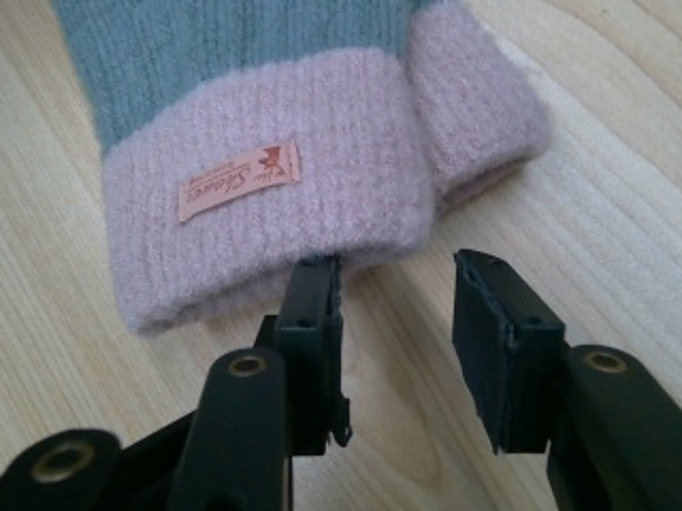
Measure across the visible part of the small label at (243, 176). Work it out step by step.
Physical size ≈ 3.1 cm
Edge pixels: (179, 199), (296, 158)
Size in the image = √((296 - 179)² + (199 - 158)²) = 124 px
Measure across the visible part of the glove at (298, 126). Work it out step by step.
Physical size ≈ 8.6 cm
Edge pixels: (104, 168), (412, 103)
Size in the image = √((412 - 104)² + (168 - 103)²) = 315 px
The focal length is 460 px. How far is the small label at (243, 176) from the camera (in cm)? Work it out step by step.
Depth = focal length · physical size / size in the image = 460 · 3.1 / 124 = 11.5 cm
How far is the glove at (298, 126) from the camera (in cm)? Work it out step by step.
Depth = focal length · physical size / size in the image = 460 · 8.6 / 315 = 12.6 cm
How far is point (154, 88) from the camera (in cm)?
12.8
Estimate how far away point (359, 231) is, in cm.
10.2
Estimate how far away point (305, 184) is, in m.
0.11
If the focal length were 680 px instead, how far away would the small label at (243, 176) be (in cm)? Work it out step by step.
Depth = focal length · physical size / size in the image = 680 · 3.1 / 124 = 17.0 cm
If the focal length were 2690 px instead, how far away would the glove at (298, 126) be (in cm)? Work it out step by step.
Depth = focal length · physical size / size in the image = 2690 · 8.6 / 315 = 73.4 cm
